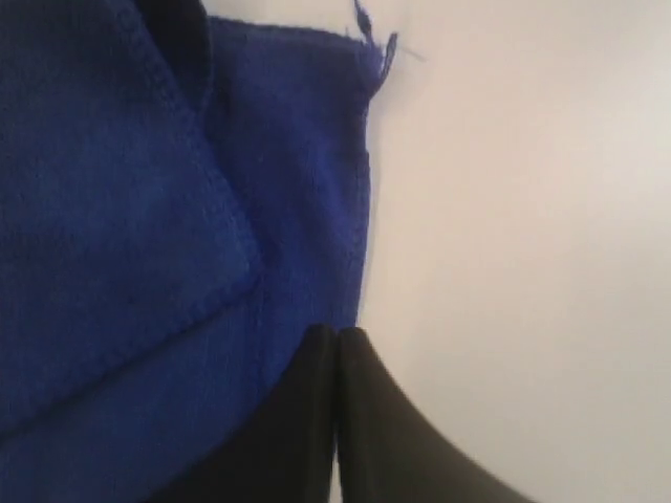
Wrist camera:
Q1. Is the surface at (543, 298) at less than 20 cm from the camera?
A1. Yes.

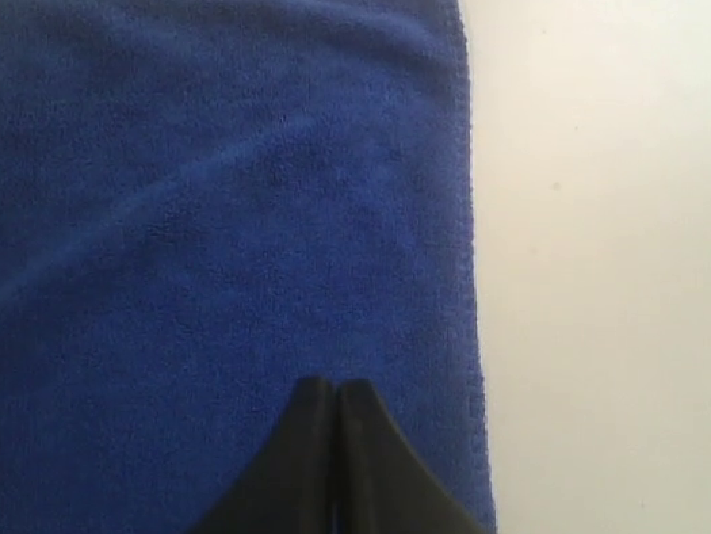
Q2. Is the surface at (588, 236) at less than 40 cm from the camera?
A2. Yes.

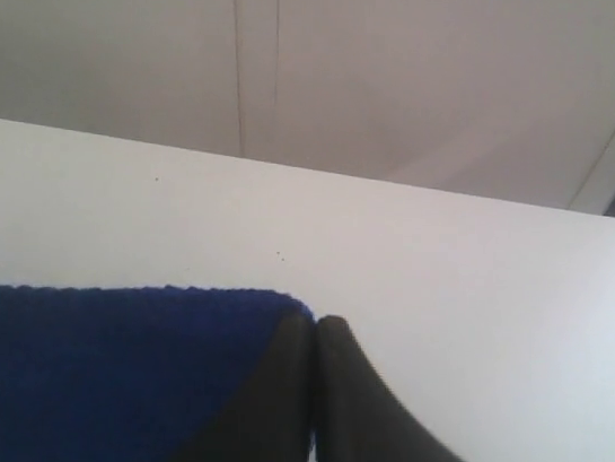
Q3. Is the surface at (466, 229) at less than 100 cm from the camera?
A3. Yes.

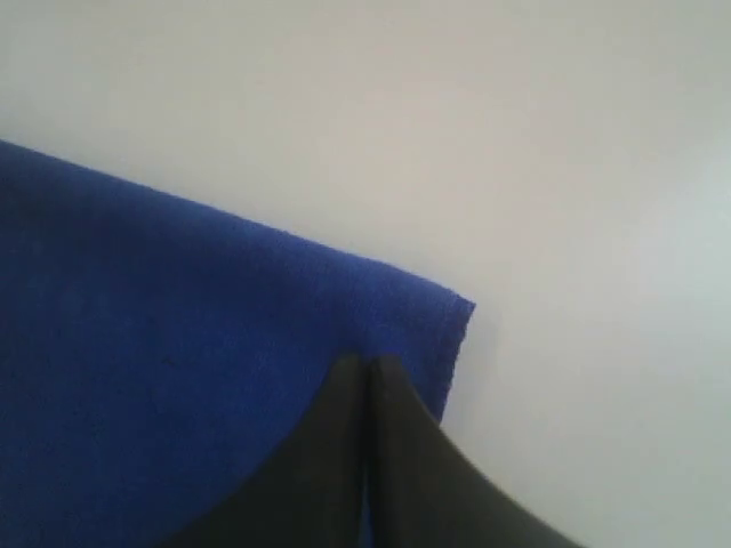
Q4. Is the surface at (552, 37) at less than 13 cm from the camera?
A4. No.

